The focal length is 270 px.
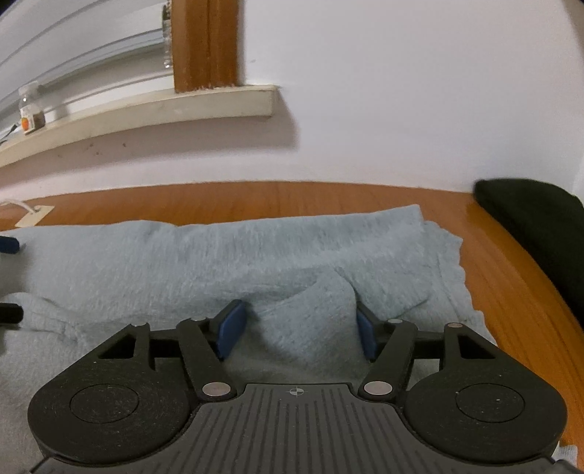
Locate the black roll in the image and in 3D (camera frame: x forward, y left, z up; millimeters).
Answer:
[530, 219], at (236, -288, 25)

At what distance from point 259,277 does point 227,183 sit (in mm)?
209

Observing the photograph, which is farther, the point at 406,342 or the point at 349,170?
the point at 349,170

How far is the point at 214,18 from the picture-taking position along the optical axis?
0.208 m

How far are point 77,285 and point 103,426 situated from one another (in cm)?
19.4

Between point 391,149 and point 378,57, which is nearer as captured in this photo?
point 378,57

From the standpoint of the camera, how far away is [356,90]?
0.883 ft

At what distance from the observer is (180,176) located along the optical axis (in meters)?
0.330

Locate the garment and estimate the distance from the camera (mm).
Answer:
(218, 255), 173 mm

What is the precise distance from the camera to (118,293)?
14.9 cm

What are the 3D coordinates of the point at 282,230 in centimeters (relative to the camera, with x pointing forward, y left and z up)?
(18.9, 0.6, 0.4)

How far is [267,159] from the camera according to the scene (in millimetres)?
319

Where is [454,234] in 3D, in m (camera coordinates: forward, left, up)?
(0.246, -0.167, 0.004)

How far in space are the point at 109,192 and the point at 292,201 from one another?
270mm

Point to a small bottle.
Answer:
(31, 112)

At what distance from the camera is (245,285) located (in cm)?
15.0

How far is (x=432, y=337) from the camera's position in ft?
0.269

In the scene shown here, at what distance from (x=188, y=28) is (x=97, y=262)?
0.250 meters

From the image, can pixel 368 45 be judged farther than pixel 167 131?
No

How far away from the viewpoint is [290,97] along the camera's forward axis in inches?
10.87
